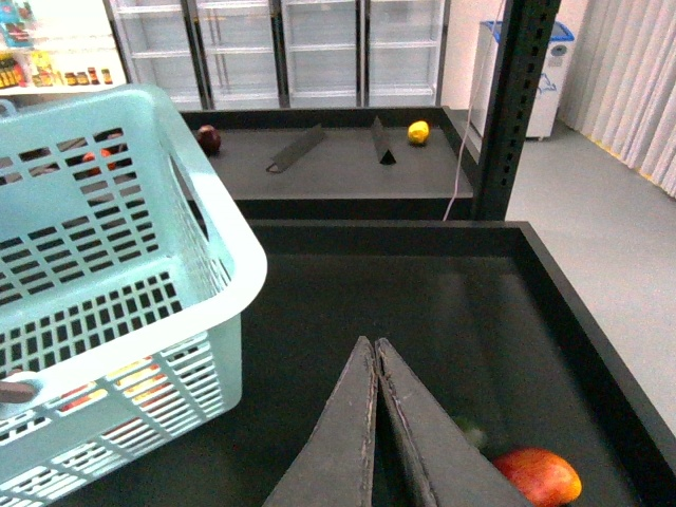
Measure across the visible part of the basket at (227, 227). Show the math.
Actual span ≈ 30.2 cm
Opposite edges: (133, 86), (133, 459)
Span in pixels = 459 - 86 = 373 px
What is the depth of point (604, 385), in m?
0.529
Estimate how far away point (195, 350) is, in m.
0.249
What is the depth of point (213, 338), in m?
0.240
